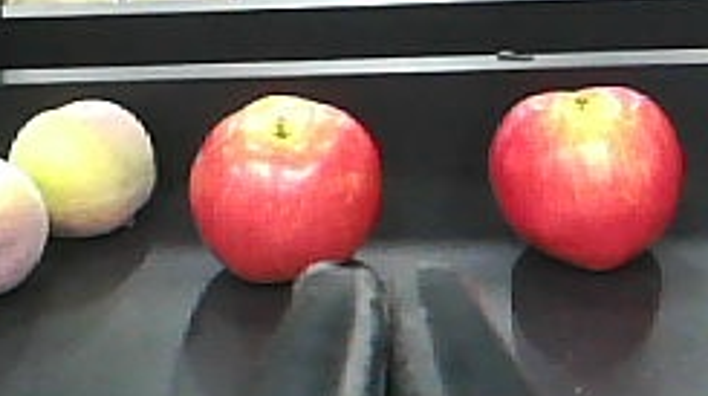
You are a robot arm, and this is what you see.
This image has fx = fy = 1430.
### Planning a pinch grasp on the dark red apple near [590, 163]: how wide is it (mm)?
95

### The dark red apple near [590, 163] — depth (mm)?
698

